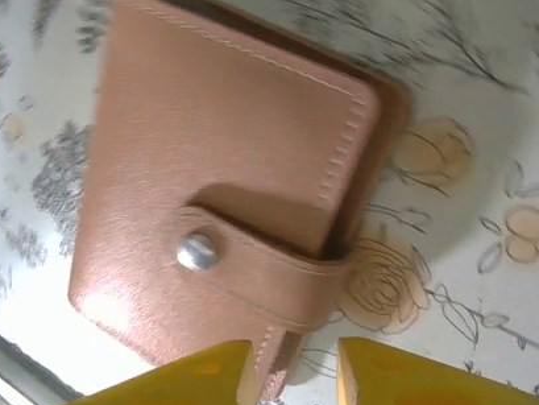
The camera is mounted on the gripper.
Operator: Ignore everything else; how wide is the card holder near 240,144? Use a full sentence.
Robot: The real-world width of the card holder near 240,144 is close to 0.074 m.
